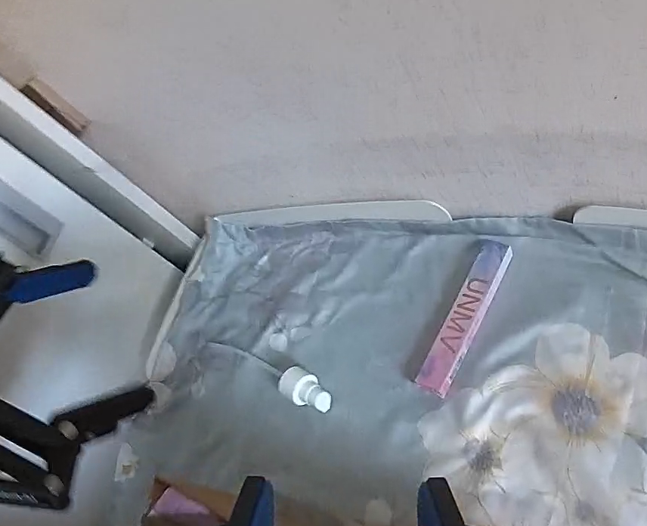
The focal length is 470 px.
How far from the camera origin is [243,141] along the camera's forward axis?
0.382 meters

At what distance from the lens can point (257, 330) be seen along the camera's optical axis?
430mm

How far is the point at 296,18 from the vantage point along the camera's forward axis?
0.836 ft

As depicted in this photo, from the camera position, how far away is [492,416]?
0.280 meters

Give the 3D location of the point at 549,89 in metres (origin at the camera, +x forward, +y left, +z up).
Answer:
(0.234, -0.126, 0.107)

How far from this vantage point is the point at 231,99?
13.29 inches

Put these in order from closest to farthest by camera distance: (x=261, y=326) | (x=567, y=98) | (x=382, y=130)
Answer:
(x=567, y=98)
(x=382, y=130)
(x=261, y=326)

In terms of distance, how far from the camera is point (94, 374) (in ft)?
1.435

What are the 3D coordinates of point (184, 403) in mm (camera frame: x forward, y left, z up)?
(427, 139, -133)

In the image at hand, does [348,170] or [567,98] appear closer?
[567,98]

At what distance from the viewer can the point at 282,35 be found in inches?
10.65

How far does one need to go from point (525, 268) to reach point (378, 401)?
15.0 centimetres

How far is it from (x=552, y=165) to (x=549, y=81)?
7.2cm

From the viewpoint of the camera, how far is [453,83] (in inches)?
10.30

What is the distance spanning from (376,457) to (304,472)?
0.195ft

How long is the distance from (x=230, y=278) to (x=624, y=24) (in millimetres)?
427

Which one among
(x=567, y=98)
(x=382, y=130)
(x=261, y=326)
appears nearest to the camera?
(x=567, y=98)

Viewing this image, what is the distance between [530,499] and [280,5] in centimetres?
33.4

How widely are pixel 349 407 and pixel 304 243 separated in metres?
0.185

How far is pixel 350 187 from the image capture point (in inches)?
15.53

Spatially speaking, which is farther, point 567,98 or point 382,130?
point 382,130

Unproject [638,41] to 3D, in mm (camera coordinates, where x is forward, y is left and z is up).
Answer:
(179, -154, 125)

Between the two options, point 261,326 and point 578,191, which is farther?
point 261,326
